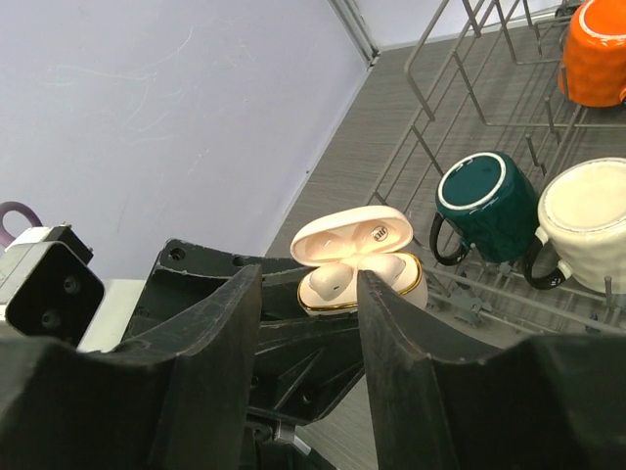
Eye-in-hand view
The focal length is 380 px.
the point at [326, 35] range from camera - 30.6 inches.
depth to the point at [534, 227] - 14.4 inches.
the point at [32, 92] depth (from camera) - 18.8 inches.
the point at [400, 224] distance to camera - 6.0 inches.
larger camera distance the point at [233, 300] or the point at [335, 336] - The point at [335, 336].
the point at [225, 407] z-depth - 3.9 inches.
